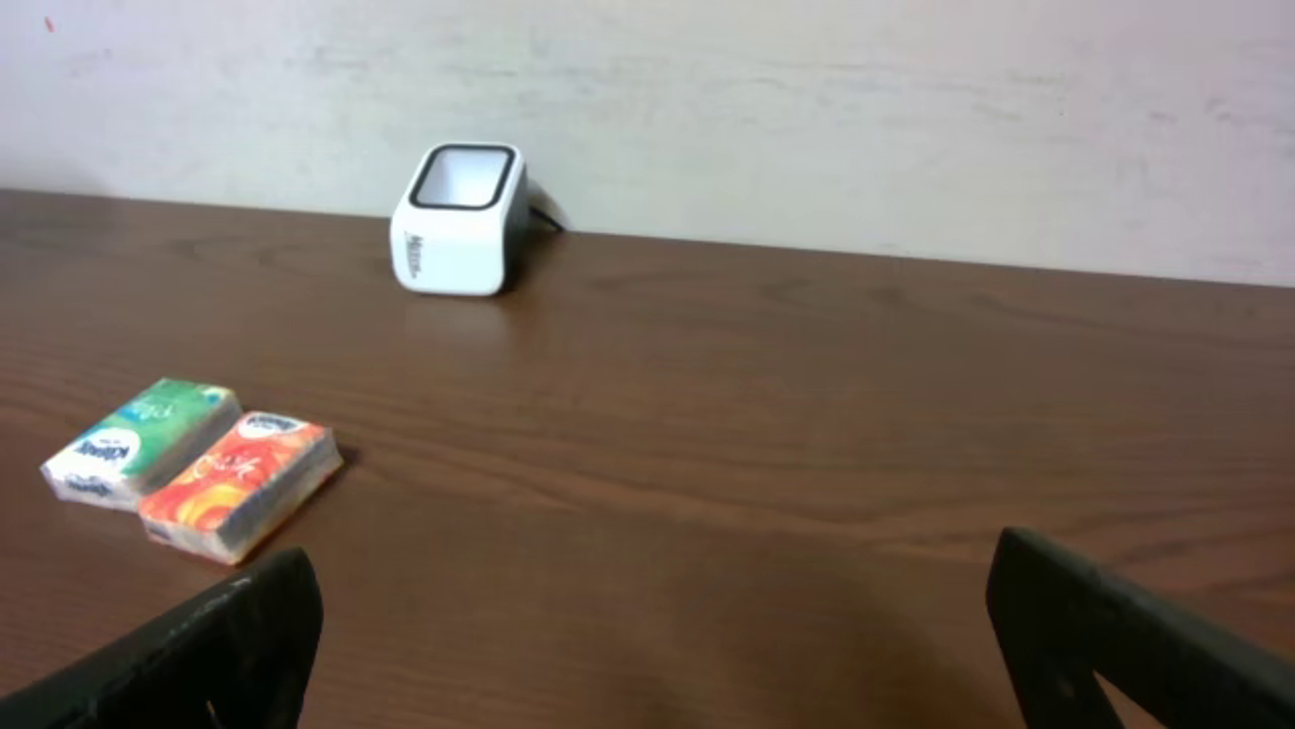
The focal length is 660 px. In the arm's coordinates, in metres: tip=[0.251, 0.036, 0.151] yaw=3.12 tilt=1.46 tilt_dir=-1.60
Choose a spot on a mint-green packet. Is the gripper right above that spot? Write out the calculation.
Mint-green packet: pixel (146, 442)
Going straight down, the gripper lands: below the picture
Gap right in the picture ≈ -0.242 m
Gap up in the picture ≈ 0.188 m
Picture right, in the arm's axes = (cos(yaw), sin(yaw)) = (cos(3.12), sin(3.12)) = (-1.000, 0.022)
Picture up, in the arm's axes = (-sin(yaw), cos(yaw)) = (-0.022, -1.000)
Move = gap right × picture right + gap up × picture up = -0.242 × (-1.000, 0.022) + 0.188 × (-0.022, -1.000) = (0.238, -0.193) m
New position = tip + move = (0.251, 0.036) + (0.238, -0.193) = (0.489, -0.157) m
Distance to move = √(0.238² + (-0.193)²) = 0.306 m
Lined up (within 0.02 m)? 0.306 ≥ 0.02, so no
